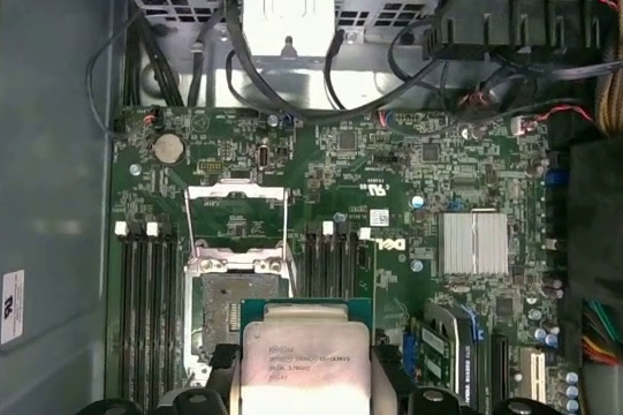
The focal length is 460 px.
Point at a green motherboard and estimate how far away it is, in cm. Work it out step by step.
Pixel: (400, 217)
Edge pixels: (108, 257), (543, 260)
Size in the image = sqrt((543 - 108)^2 + (260 - 257)^2) = 435 px
Actual size: about 30.0 cm
Depth = focal length * actual size / size in the image = 460 * 30.0 / 435 = 31.7 cm
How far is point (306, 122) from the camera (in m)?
0.30
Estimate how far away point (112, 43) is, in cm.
29.6
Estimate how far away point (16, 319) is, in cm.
20.5
